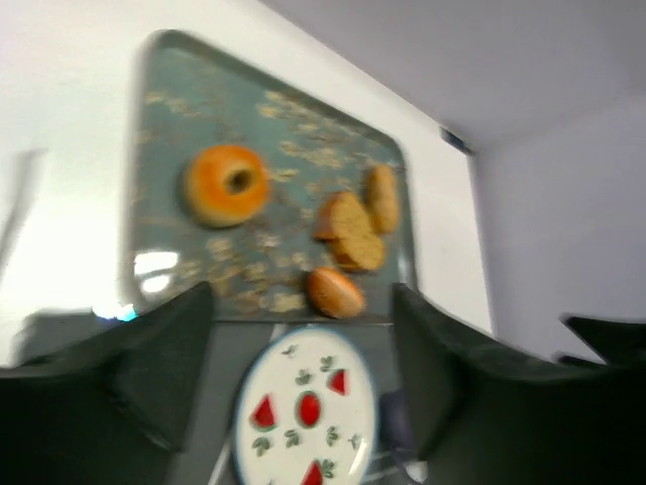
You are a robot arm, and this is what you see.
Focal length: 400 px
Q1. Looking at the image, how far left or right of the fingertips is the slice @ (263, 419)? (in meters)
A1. Left 0.048 meters

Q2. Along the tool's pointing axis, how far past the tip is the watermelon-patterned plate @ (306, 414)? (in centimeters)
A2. 5.4 centimeters

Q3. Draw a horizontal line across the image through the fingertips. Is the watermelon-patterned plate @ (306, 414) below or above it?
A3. Below

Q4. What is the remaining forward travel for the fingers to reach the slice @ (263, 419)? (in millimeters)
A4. 38 millimeters

